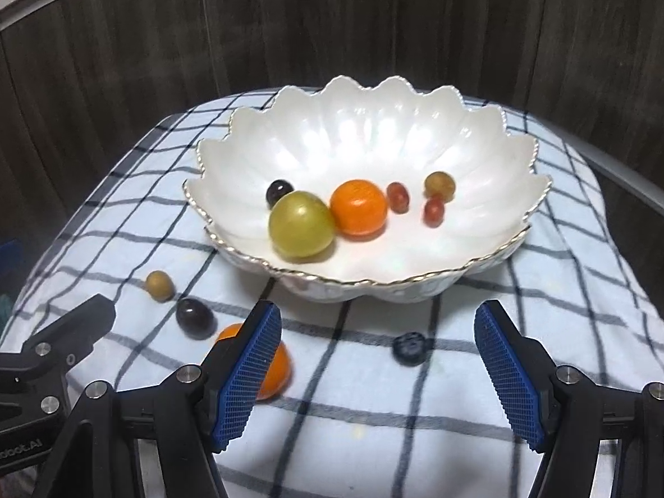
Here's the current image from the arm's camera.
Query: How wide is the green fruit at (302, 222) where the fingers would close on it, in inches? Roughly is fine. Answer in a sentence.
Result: The green fruit at (302, 222) is roughly 2 in across.
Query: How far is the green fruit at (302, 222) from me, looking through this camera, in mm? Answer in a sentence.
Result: In camera coordinates, the green fruit at (302, 222) has a depth of 226 mm.
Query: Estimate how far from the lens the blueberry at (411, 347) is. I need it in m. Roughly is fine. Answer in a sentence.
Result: In this image, the depth of the blueberry at (411, 347) is roughly 0.19 m.
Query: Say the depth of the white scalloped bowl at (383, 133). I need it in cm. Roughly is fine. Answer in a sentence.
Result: Seen from the camera, the white scalloped bowl at (383, 133) lies at a depth of 37 cm.
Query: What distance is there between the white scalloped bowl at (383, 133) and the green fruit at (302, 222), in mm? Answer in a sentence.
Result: The straight-line distance between the white scalloped bowl at (383, 133) and the green fruit at (302, 222) is 178 mm.
